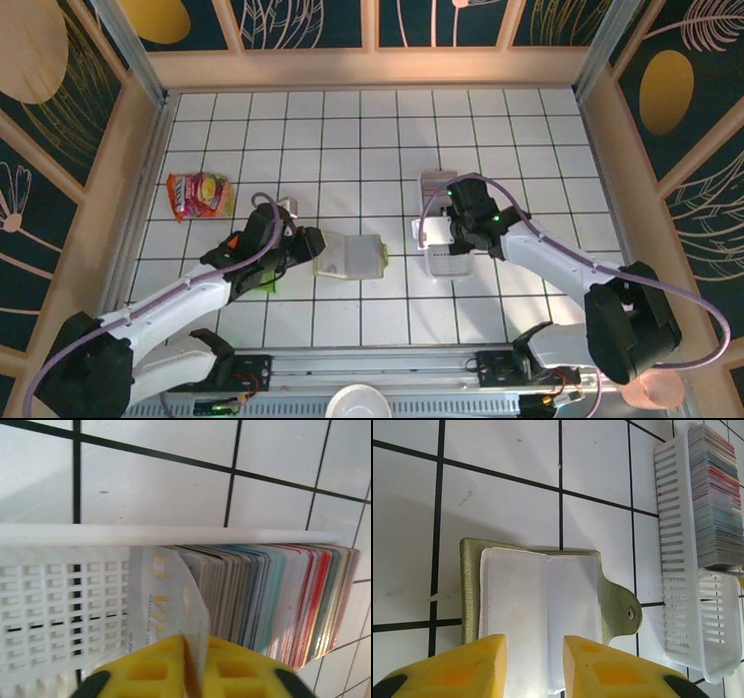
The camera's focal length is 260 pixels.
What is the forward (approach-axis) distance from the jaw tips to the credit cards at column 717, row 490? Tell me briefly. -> 199 millimetres in the pointing direction.
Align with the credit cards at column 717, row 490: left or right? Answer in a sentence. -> I'd say right.
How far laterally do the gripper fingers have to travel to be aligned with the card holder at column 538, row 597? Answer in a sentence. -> That's 4 millimetres right.
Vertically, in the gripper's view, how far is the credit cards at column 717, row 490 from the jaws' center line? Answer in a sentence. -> Shift 10 millimetres up to line up.
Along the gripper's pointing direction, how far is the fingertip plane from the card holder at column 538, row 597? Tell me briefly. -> The card holder at column 538, row 597: 78 millimetres.
